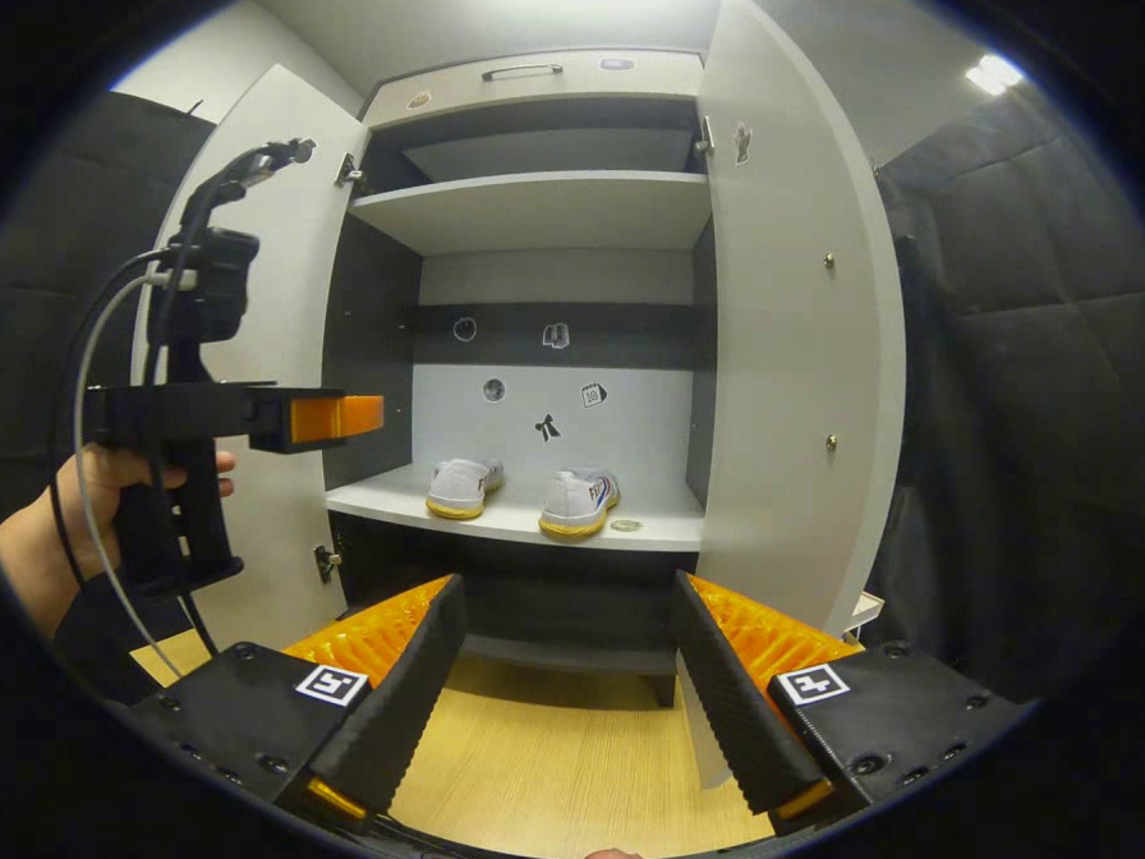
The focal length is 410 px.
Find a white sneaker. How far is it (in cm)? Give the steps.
Location: (461, 477)
Edge pixels: (430, 488), (493, 490)
Apparent size = sqrt((493 - 430)**2 + (490 - 488)**2) = 63 px
Real size ~ 7.3 cm
Distance = focal length * real size / apparent size = 410 * 7.3 / 63 = 47.5 cm
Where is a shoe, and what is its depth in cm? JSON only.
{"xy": [582, 494], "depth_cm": 40.5}
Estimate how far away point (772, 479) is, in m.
0.235
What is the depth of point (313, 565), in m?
0.412
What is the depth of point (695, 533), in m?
0.414
